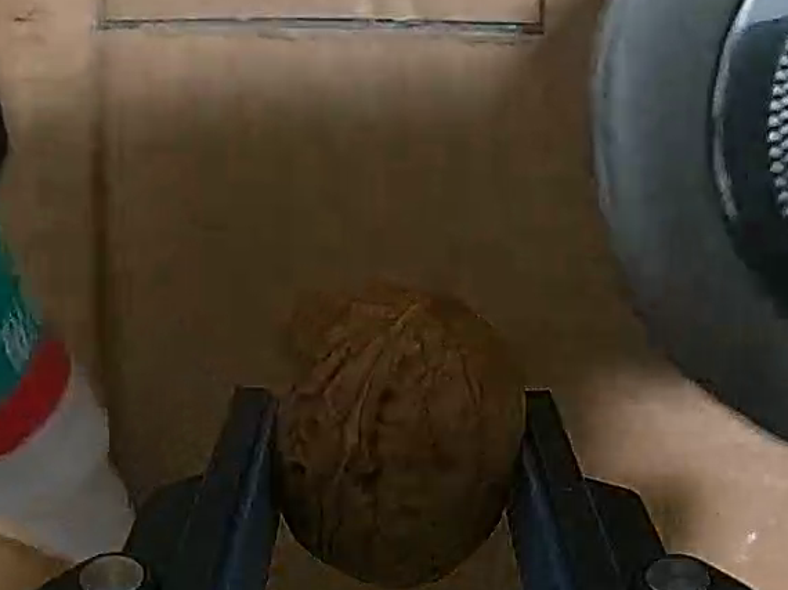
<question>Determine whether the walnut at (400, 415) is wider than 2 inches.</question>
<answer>No.</answer>
